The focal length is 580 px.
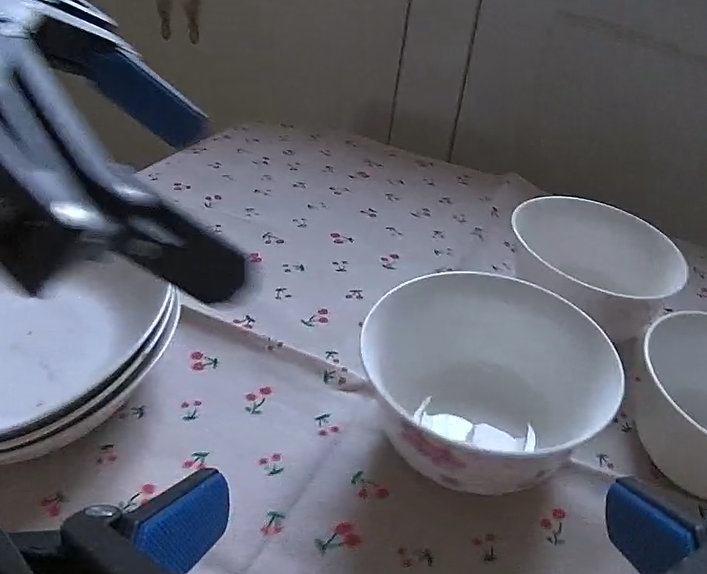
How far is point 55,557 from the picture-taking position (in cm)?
7.9

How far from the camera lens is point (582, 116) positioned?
63.4 cm

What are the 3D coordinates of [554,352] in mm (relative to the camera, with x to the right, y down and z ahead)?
(93, 30, 259)

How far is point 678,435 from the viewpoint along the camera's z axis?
0.708 feet

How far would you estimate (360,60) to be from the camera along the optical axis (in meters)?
0.729

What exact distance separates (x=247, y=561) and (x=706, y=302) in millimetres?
360

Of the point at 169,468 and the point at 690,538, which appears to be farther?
the point at 169,468

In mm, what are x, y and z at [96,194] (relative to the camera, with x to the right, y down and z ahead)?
(-54, -20, 114)

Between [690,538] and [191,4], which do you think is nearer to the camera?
[690,538]

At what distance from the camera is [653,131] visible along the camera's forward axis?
602 mm

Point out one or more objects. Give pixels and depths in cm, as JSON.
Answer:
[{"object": "cherry-print tablecloth", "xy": [312, 228], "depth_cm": 41.4}]

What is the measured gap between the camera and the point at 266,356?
0.303 m

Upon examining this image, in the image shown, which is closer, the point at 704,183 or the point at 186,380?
the point at 186,380

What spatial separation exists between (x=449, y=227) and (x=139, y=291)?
0.228 metres

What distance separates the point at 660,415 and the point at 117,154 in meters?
1.037

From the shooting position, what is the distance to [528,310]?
0.270 metres

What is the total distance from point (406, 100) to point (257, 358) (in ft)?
1.716

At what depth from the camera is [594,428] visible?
7.96 inches
